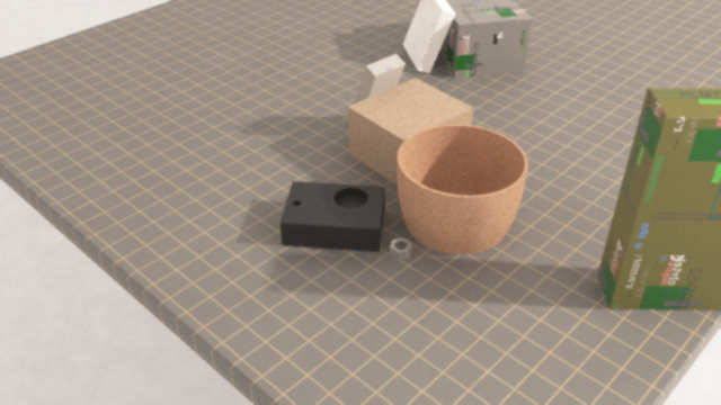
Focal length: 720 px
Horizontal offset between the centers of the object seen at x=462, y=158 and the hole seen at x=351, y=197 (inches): 4.2
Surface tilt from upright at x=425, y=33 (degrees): 20
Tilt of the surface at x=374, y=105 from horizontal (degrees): 0
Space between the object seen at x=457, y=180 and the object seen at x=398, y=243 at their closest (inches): 0.4
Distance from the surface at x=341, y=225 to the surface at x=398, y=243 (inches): 2.3
